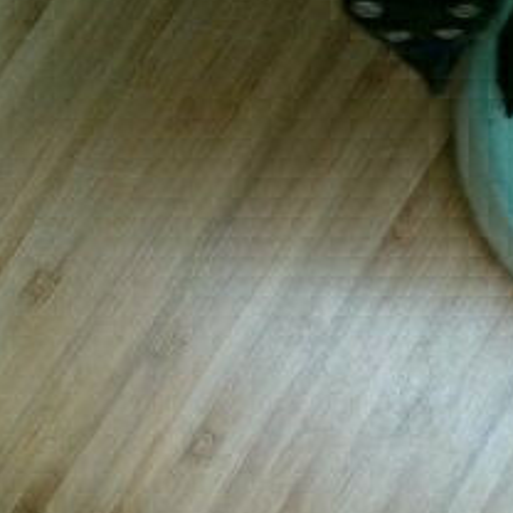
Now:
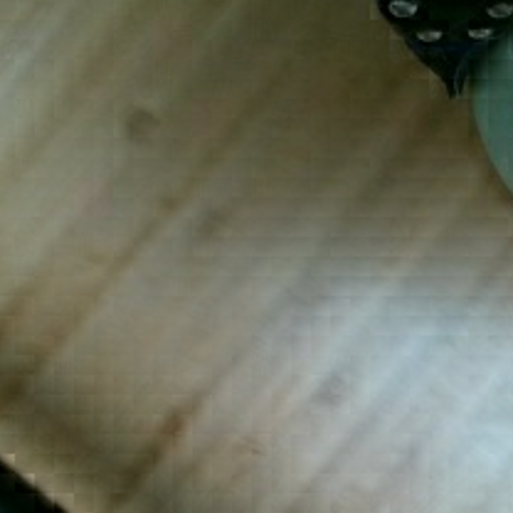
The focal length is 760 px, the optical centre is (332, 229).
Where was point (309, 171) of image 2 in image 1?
[144, 210]
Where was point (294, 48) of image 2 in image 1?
[108, 77]
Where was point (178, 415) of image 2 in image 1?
[33, 504]
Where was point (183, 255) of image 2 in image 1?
[14, 324]
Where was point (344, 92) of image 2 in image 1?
[170, 120]
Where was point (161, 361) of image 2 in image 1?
[5, 446]
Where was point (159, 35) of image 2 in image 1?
out of view
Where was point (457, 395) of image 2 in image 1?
[336, 428]
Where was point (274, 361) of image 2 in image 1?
[134, 425]
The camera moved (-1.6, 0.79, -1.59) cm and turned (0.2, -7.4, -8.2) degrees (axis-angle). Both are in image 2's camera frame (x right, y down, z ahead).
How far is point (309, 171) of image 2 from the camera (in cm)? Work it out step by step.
In image 1: (144, 210)
Lens distortion: small
With the camera's turn undone = (144, 210) rotated by (-0.2, 7.4, 8.2) degrees = (249, 194)
Parallax in x = 249 − 309 = -60 px
Pixels from centre = 249 − 332 = -83 px
Depth = (focal length × move right − pixels from centre × move ahead) / parallax = (760 × (-1.6) − (-83) × (-1.59)) / (-60) = (-1216 − 131.97) / (-60) = -1347.97 / (-60) = 22.5 cm
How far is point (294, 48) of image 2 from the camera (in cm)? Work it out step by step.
In image 1: (108, 77)
Lens distortion: small
With the camera's turn undone = (108, 77) rotated by (-0.2, 7.4, 8.2) degrees = (234, 61)
Parallax in x = 234 − 294 = -60 px
Pixels from centre = 234 − 332 = -98 px
Depth = (focal length × move right − pixels from centre × move ahead) / parallax = (760 × (-1.6) − (-98) × (-1.59)) / (-60) = (-1216 − 155.82) / (-60) = -1371.82 / (-60) = 22.9 cm
